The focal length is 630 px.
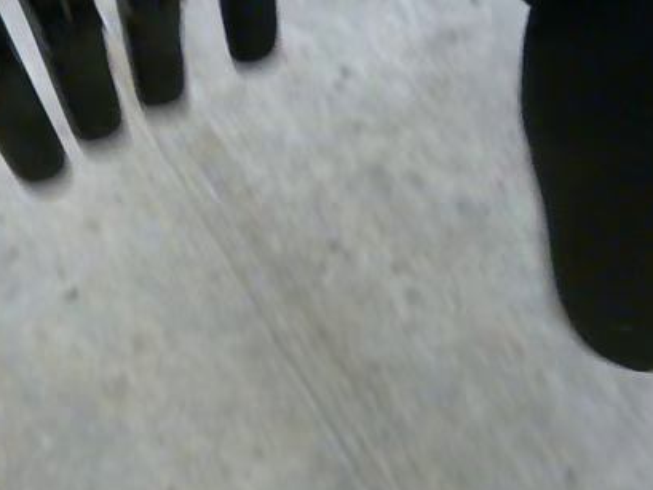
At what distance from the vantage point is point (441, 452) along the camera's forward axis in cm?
48.6

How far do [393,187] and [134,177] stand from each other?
0.23 m

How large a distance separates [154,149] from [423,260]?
10.02 inches

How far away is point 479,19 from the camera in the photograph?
0.69m

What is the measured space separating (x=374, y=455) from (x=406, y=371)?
73 millimetres

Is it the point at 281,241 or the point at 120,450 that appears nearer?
the point at 120,450

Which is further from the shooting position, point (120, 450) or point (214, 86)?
point (214, 86)

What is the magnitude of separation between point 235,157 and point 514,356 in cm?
29.3

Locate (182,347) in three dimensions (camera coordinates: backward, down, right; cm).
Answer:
(-47.8, 8.0, -11.2)

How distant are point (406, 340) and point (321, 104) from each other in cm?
23.6

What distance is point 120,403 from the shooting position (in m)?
0.45

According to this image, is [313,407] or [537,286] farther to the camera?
[537,286]

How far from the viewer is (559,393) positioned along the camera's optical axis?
52.7cm

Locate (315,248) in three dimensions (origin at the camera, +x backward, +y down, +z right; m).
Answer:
(-0.537, 0.003, -0.010)

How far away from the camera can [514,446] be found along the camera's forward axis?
1.642 ft

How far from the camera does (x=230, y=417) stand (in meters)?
0.46

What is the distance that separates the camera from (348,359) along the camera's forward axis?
50.2 centimetres

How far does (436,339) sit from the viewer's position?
52.5 cm

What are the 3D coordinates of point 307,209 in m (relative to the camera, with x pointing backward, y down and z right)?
(-0.551, -0.030, -0.018)

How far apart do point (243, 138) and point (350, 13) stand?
0.624 ft

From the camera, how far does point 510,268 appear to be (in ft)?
1.86
